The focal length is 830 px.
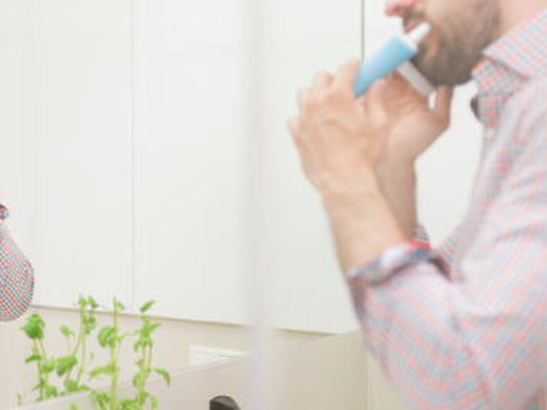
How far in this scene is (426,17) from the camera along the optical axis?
0.79 metres

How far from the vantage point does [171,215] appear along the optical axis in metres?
1.22

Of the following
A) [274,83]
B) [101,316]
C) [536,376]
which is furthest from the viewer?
[101,316]

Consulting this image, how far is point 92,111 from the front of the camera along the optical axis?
108 centimetres

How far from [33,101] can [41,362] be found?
1.06 ft

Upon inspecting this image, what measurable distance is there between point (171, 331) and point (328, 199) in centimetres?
50

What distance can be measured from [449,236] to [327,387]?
31 cm

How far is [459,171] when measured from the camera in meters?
0.78

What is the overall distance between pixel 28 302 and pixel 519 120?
594mm

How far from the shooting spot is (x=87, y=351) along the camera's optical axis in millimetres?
1073

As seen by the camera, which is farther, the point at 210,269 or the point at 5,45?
the point at 210,269

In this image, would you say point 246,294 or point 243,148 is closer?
point 246,294

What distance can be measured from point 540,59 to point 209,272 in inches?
24.3

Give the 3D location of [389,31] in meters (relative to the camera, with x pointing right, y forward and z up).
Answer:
(0.11, 0.82, 0.17)

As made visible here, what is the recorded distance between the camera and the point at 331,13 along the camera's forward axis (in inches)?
35.9

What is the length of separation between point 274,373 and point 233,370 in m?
0.34

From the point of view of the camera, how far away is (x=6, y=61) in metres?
0.95

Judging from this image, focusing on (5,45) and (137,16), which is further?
(137,16)

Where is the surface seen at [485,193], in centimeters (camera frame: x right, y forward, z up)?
(19, 76, 1)

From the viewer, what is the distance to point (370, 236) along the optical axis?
743 millimetres

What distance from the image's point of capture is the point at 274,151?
2.96 ft

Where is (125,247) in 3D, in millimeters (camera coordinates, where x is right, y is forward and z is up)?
(-205, 1135, -59)

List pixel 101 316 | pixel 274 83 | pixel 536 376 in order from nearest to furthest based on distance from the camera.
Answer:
pixel 536 376 < pixel 274 83 < pixel 101 316
